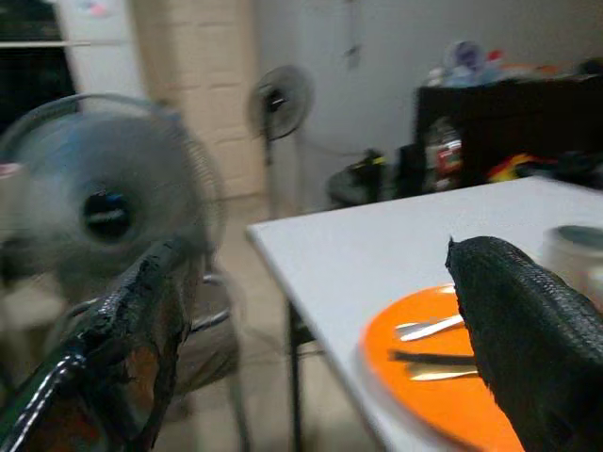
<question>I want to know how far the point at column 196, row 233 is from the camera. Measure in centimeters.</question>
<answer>81.5 cm</answer>
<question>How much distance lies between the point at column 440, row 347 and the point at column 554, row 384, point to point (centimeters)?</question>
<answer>31.2 cm</answer>
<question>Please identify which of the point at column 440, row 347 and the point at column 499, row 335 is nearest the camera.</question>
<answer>The point at column 499, row 335</answer>
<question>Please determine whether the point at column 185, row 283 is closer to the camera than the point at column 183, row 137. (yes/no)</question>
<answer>Yes</answer>
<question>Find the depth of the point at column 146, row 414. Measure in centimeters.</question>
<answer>6.7 cm</answer>
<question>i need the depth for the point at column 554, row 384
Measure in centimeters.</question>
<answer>6.2 cm</answer>
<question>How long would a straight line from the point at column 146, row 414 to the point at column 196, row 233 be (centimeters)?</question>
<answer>77.5 cm</answer>
